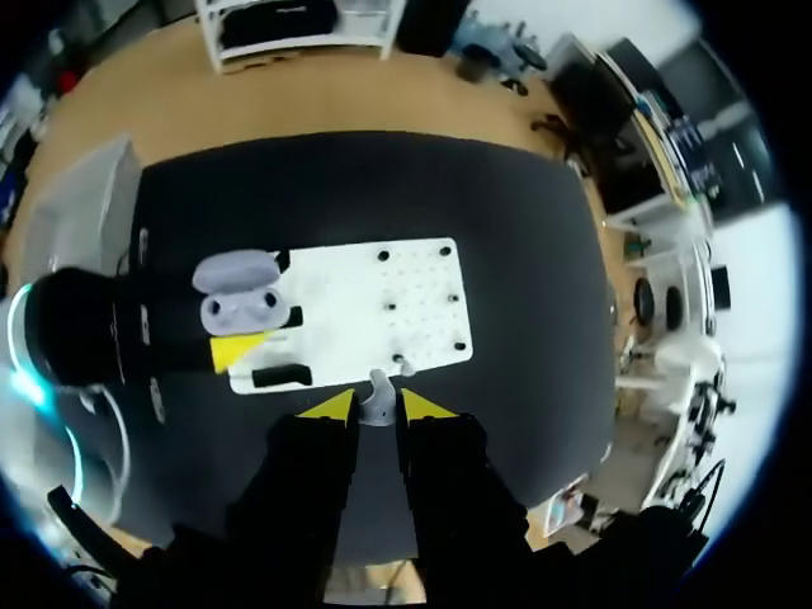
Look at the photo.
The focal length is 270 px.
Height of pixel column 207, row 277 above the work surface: 18 cm
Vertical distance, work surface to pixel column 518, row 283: 0 cm
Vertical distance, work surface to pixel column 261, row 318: 17 cm
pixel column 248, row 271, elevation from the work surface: 18 cm
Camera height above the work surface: 31 cm
